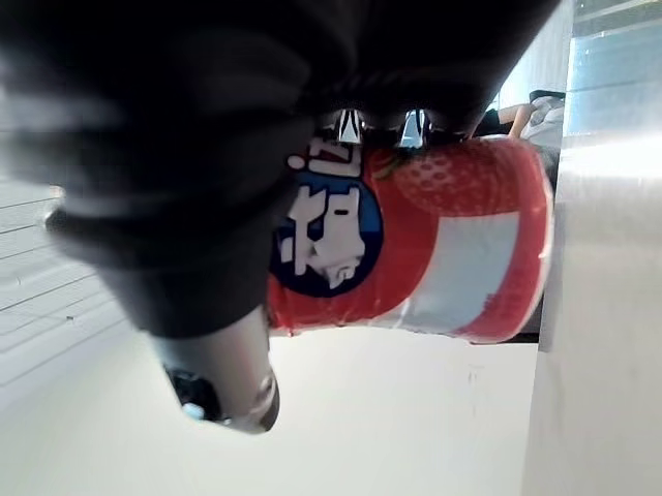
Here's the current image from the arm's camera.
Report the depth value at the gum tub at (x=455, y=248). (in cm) 9.0 centimetres
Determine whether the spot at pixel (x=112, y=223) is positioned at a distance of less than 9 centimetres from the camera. yep
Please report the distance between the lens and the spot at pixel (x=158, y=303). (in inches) 2.6 inches
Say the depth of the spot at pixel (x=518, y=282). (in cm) 9.1 centimetres
